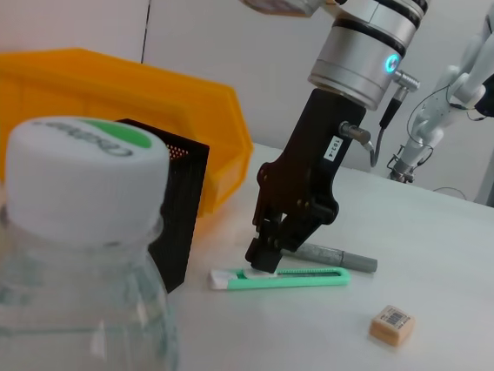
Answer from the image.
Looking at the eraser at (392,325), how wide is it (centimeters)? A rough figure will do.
My estimate is 3 cm.
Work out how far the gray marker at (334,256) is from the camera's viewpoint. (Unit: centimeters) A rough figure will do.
About 47 cm.
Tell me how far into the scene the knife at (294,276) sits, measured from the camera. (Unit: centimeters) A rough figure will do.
Its depth is about 43 cm.
